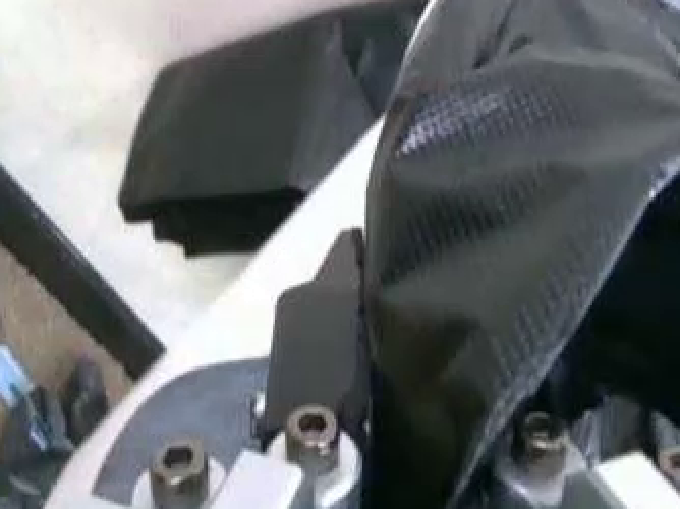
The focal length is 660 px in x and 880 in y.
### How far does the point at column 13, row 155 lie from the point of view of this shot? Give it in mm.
The camera is 473 mm from the point at column 13, row 155.

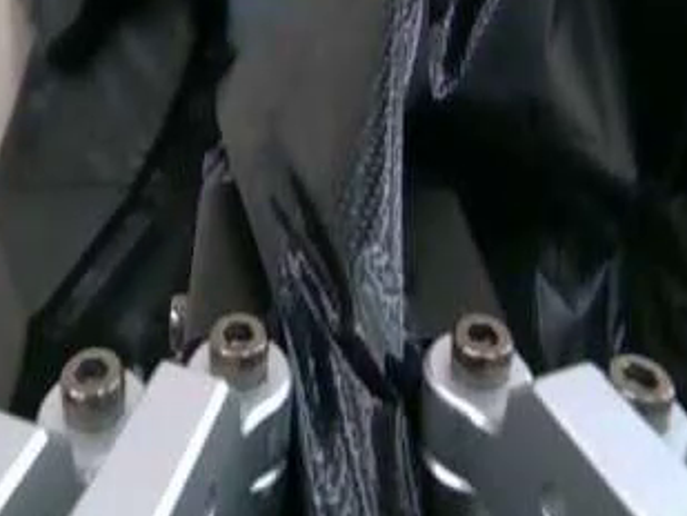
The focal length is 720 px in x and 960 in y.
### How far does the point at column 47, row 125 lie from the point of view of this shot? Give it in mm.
The camera is 331 mm from the point at column 47, row 125.

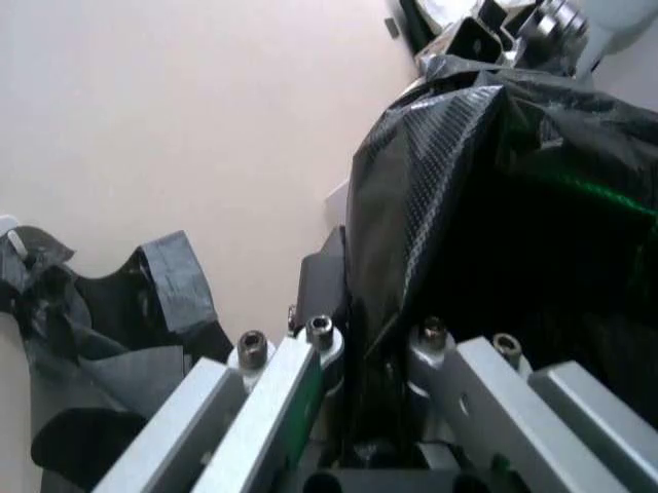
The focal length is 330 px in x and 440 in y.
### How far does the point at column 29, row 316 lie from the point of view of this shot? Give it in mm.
The camera is 333 mm from the point at column 29, row 316.

